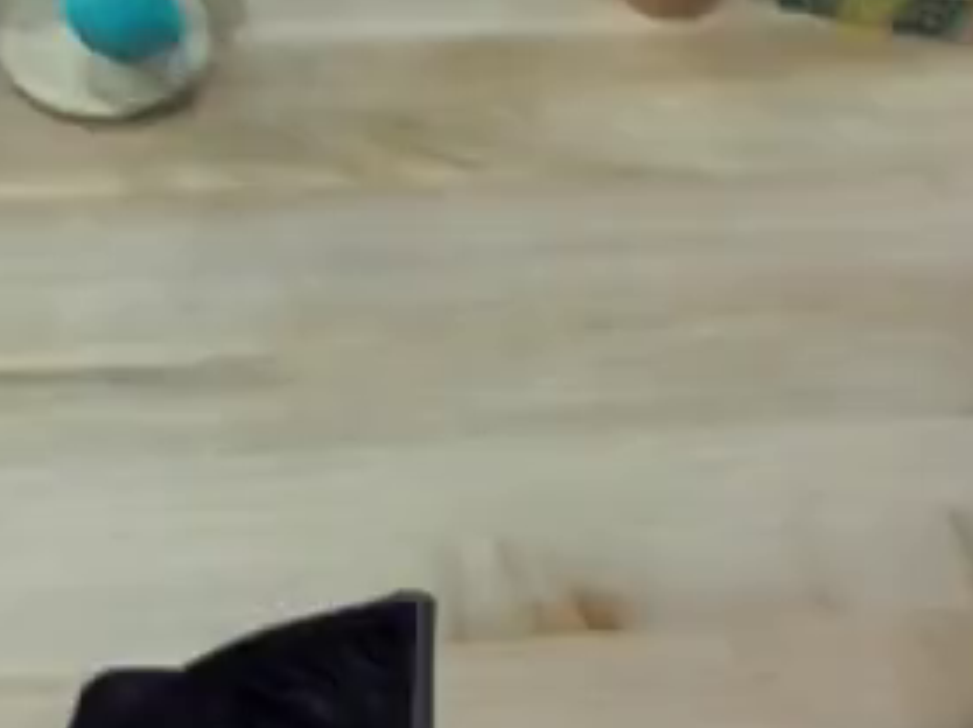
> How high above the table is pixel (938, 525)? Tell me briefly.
Its height is 0.000 metres.
